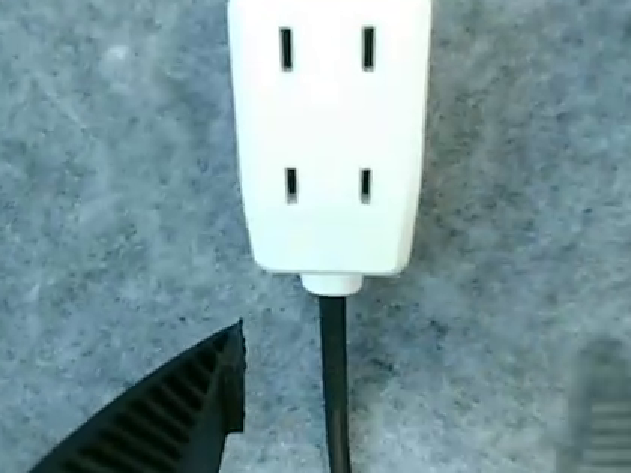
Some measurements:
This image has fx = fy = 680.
[request] How far into the scene is the spot at pixel (449, 123), counting from the camera?
1) 0.17 m
2) 0.28 m
3) 0.46 m
[reply] 1)
[request] Estimate depth: the spot at pixel (120, 317).
1) 0.40 m
2) 0.84 m
3) 0.19 m
4) 1.78 m
[reply] 3)
[request] how far between the spot at pixel (480, 269) and the spot at pixel (134, 98)
1) 0.10 m
2) 0.21 m
3) 0.05 m
4) 0.46 m
[reply] 1)
[request] How much distance separates the camera from the spot at pixel (480, 269)?
1) 0.26 m
2) 0.18 m
[reply] 2)
[request] Distance of the spot at pixel (102, 239) from the lens?
1) 0.18 m
2) 0.05 m
3) 0.02 m
4) 0.09 m
[reply] 1)
[request] Checking: how far is the spot at pixel (203, 14) from my camera right now?
1) 0.33 m
2) 0.16 m
3) 0.08 m
[reply] 2)
[request] The spot at pixel (134, 98) — depth?
1) 0.17 m
2) 0.08 m
[reply] 1)
